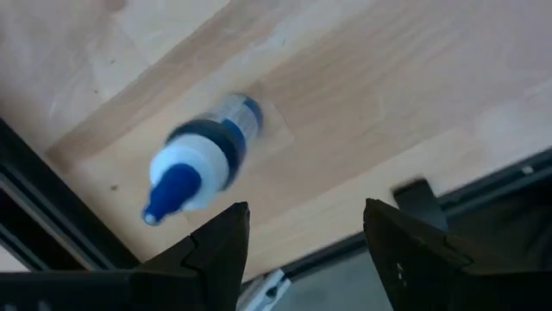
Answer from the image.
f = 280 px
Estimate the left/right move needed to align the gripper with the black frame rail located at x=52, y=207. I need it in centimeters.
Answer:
18.5 to the left
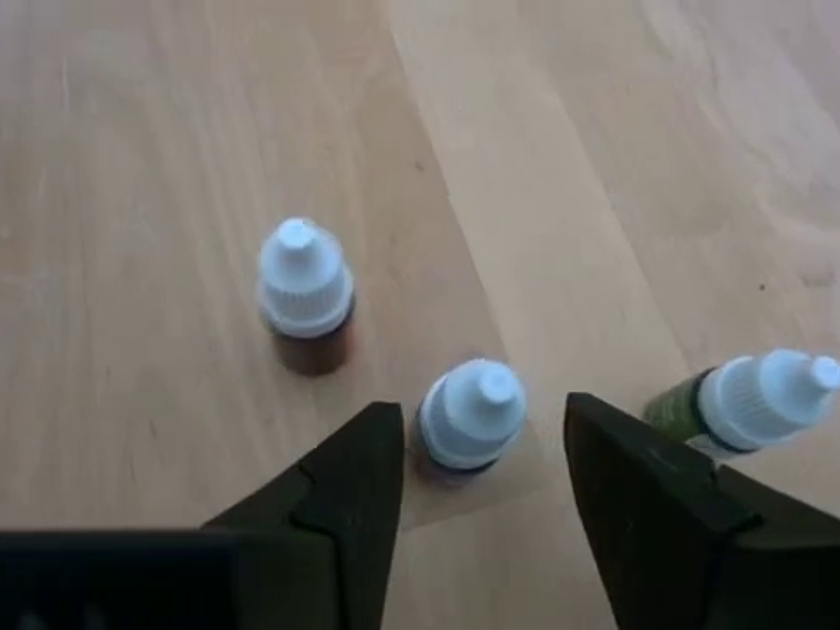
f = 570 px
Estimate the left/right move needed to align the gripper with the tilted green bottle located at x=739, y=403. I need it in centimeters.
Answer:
4.7 to the right
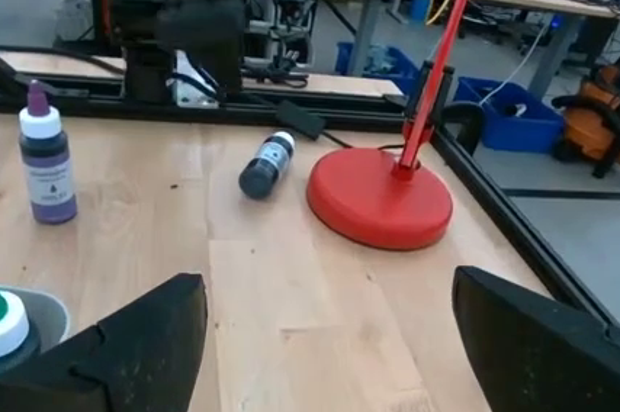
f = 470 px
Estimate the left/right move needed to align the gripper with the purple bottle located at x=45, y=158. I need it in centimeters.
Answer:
19.2 to the left
